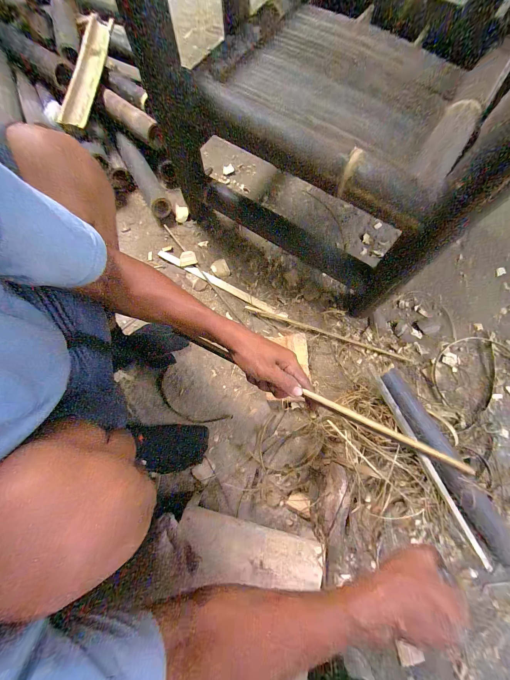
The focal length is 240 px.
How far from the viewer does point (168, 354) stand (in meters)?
0.625

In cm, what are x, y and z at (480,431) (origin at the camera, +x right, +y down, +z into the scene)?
(53.5, 21.6, 56.2)

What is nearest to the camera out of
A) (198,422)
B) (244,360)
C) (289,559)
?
(244,360)

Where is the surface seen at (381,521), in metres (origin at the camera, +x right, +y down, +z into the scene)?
(0.279, 0.403, 0.525)

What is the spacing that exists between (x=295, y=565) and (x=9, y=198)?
0.645m

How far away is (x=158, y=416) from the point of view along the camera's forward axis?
57.6 centimetres

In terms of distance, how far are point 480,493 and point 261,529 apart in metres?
0.476

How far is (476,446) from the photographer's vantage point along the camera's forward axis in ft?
1.798

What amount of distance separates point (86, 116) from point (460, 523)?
1357 mm

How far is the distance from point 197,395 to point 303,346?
298 millimetres

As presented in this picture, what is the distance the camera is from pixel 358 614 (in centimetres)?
25.8

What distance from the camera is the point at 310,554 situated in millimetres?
437

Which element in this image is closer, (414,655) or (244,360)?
(244,360)

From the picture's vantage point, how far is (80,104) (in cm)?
62.6

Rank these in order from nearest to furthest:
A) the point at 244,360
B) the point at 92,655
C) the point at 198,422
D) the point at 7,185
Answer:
the point at 92,655 → the point at 7,185 → the point at 244,360 → the point at 198,422

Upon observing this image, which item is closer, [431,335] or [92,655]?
[92,655]

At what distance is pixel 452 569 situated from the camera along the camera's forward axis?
48.7 centimetres

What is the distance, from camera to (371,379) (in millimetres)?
603

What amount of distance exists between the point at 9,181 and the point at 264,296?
0.523m

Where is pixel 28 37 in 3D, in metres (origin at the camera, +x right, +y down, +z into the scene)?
(-0.617, -0.825, 0.646)

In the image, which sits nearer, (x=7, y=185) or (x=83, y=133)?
(x=7, y=185)

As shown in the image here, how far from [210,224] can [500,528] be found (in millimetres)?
1019

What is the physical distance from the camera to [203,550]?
0.429 meters
